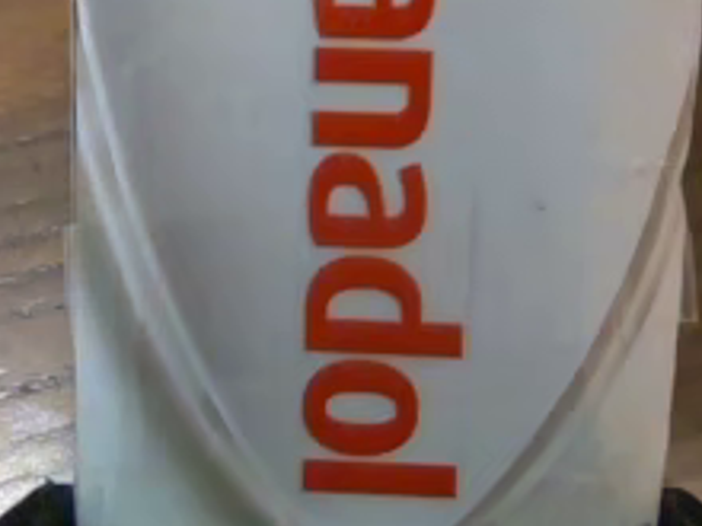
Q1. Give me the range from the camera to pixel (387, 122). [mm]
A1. 73 millimeters.

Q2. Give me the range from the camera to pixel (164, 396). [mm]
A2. 78 millimeters.

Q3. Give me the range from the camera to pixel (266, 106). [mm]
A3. 74 millimeters.

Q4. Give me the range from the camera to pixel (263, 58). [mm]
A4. 73 millimeters.

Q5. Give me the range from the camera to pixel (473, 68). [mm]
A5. 73 millimeters.

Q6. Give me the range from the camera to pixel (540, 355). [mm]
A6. 75 millimeters.

